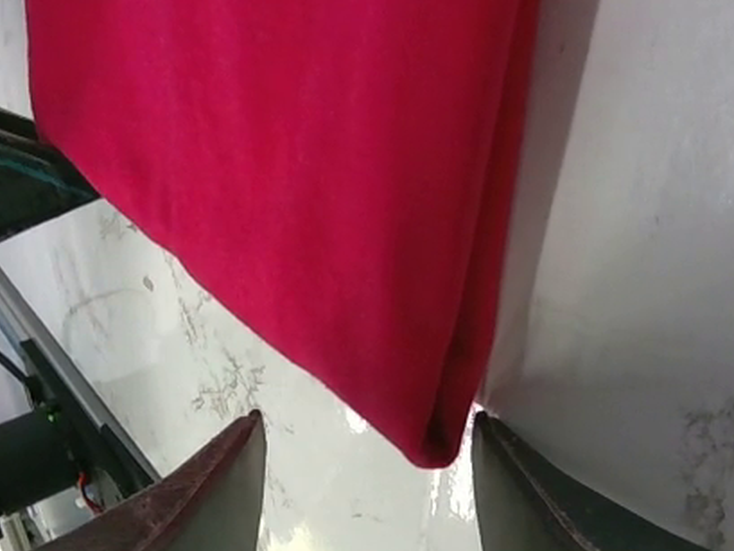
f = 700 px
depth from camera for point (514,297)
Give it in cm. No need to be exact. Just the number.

13

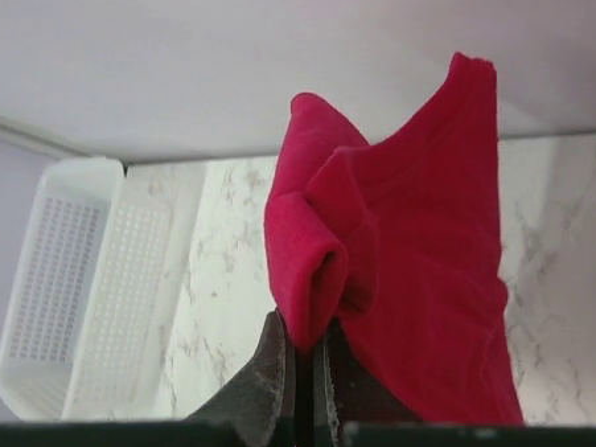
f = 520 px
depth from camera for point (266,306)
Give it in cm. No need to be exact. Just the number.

56

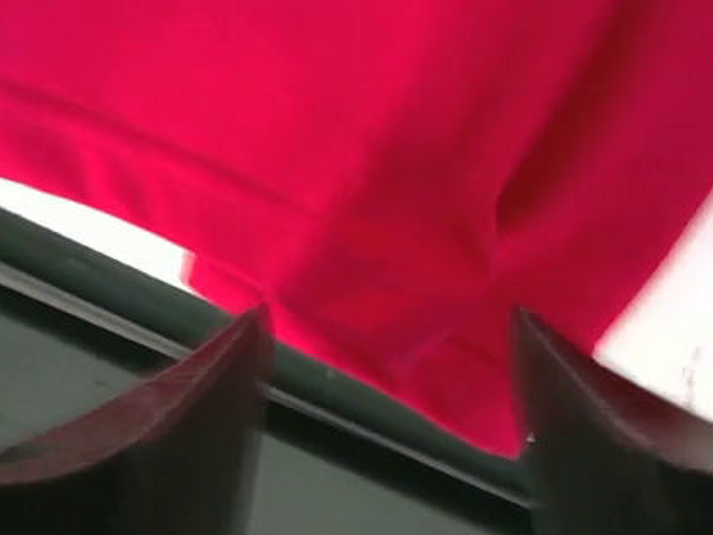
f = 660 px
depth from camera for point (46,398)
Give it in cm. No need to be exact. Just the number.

21

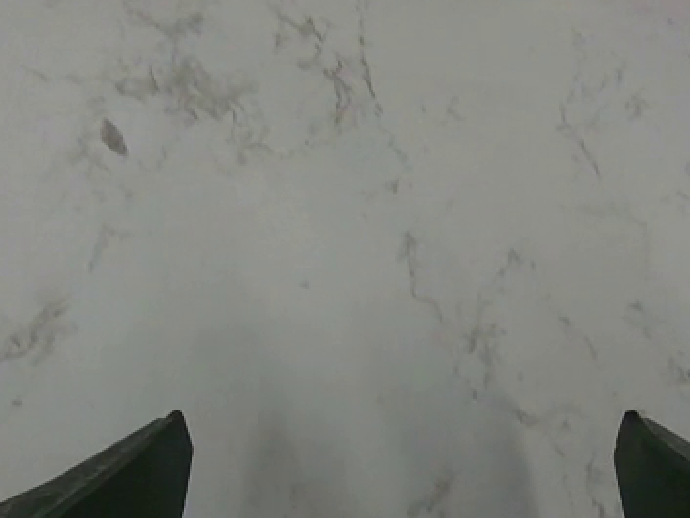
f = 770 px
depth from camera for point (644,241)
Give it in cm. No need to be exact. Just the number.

23

